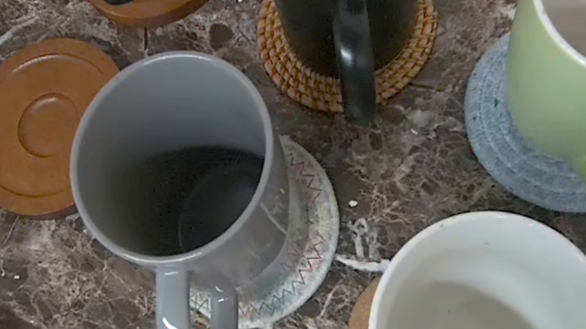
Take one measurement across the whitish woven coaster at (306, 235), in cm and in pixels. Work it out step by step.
True span ≈ 8.7 cm
Edges: (273, 321), (317, 162)
Span in the image = √((317 - 273)² + (321 - 162)²) = 165 px
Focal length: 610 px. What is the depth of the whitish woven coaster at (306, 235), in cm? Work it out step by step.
Depth = focal length · true span / span in the image = 610 · 8.7 / 165 = 32.2 cm
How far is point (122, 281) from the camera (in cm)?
34.8
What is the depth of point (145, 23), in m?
0.39
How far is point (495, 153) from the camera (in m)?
0.33
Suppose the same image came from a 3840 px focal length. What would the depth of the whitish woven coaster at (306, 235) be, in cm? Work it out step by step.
Depth = focal length · true span / span in the image = 3840 · 8.7 / 165 = 202.5 cm
